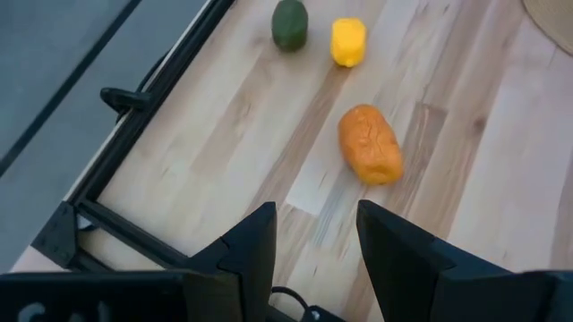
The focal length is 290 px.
1. In this picture, the orange fruit seen at [367, 138] is left of the gripper or right?
right
2. Current distance from fingertips to the yellow fruit seen at [349, 28]? (in inches) Don't use digits.
thirteen inches
3. Along the gripper's forward direction, how far do the fingertips have left to the orange fruit seen at [367, 138]? (in inches) Don't use digits.
eight inches
